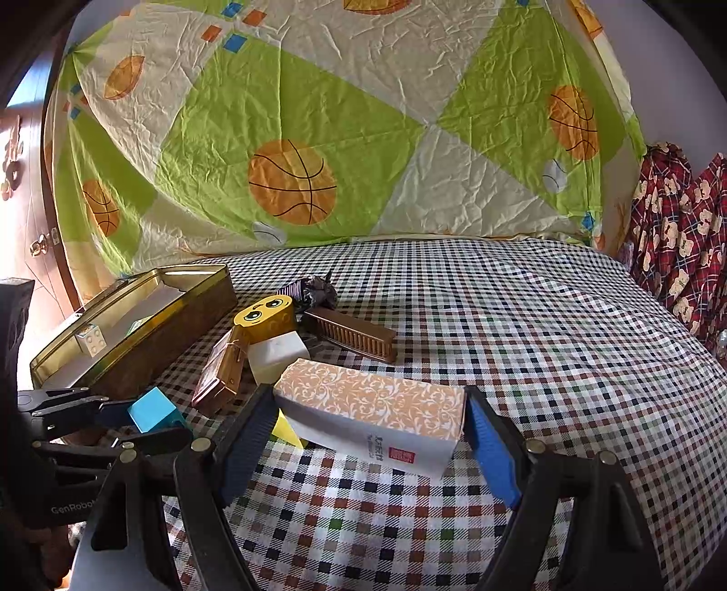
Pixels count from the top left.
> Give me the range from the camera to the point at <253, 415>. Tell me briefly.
About 3.5 inches.
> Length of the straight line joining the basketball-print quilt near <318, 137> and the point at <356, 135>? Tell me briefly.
Just about 2.4 inches.
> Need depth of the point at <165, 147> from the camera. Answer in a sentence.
I'd say 14.2 inches.
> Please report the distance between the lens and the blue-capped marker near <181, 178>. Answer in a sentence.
I don't see any blue-capped marker in this image.
